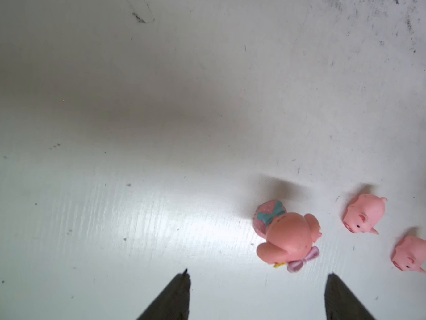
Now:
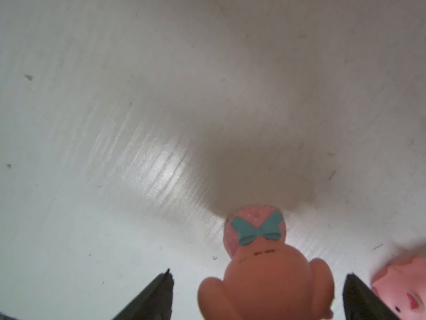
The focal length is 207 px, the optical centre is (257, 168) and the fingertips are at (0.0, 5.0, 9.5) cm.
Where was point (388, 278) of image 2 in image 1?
[348, 213]
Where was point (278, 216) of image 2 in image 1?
[279, 203]
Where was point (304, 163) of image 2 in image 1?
[282, 170]
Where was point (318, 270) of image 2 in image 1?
[309, 218]
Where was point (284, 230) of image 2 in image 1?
[285, 210]
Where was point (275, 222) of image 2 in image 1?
[279, 206]
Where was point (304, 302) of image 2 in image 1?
[307, 234]
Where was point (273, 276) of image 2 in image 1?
[289, 225]
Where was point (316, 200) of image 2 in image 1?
[296, 187]
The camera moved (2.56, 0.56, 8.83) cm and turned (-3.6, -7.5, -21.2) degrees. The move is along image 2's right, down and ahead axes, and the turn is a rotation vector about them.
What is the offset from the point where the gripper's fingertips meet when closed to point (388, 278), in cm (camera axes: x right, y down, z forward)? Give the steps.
Same point in image 1: (348, 213)
Lens distortion: small
With the camera's turn undone = (348, 213) rotated by (3.6, 7.5, 21.2) degrees = (358, 238)
Disparity in y = 238 − 278 = -40 px
Pixels from centre = 238 − 168 = 70 px
Depth = (focal length × move down − pixels from centre × move ahead) ÷ disparity = (207 × 0.56 − 70 × 8.83) ÷ (-40) = (115.92 − 618.1) ÷ (-40) = -502.18 ÷ (-40) = 12.6 cm
Right of the camera ≈ 8.0 cm
Down from the camera ≈ 6.3 cm
Offset = (right, down, depth) − fingertips = (8.0, 6.3, 12.6) − (0.0, 5.0, 9.5) = (8.0, 1.3, 3.1) cm
Would closing now pinch that exact spot? no
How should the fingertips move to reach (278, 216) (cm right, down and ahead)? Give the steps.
Same point in image 1: (279, 203)
Lens distortion: small, but non-square pixels can throw off triangulation
Estimated depth ≈ 11.6 cm
Right of the camera ≈ 1.2 cm
Down from the camera ≈ 2.5 cm
Offset = (right, down, depth) − fingertips = (1.2, 2.5, 11.6) − (0.0, 5.0, 9.5) = (1.2, -2.5, 2.1) cm
Would closing now pinch that exact spot? no
